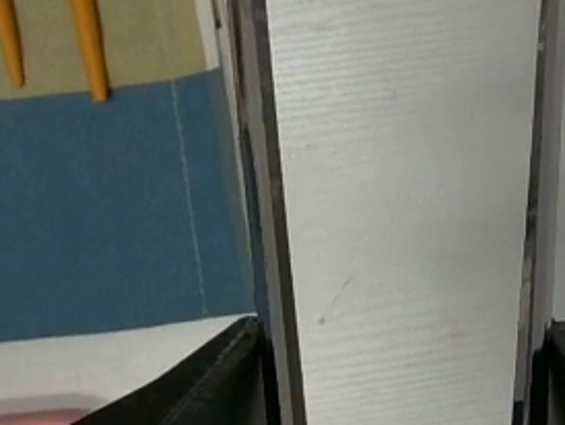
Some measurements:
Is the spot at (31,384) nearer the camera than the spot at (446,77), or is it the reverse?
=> the spot at (446,77)
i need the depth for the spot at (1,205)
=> 33.0 centimetres
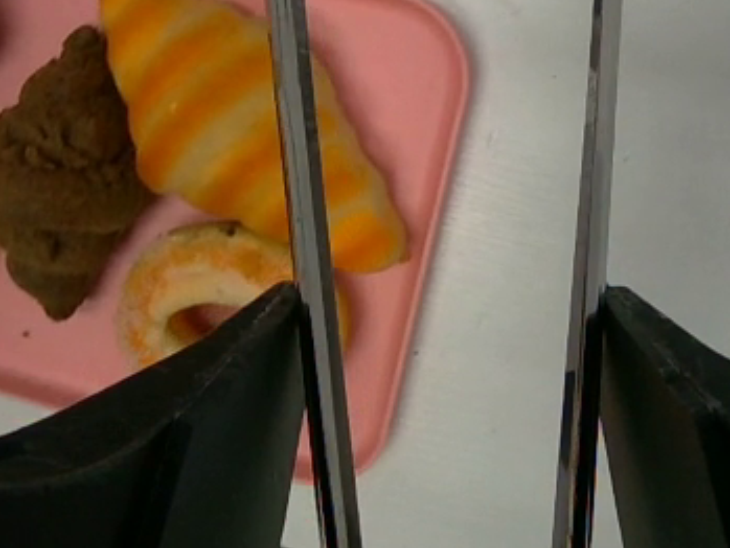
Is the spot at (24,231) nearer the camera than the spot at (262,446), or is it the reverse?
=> the spot at (262,446)
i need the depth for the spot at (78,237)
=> 34.7 centimetres
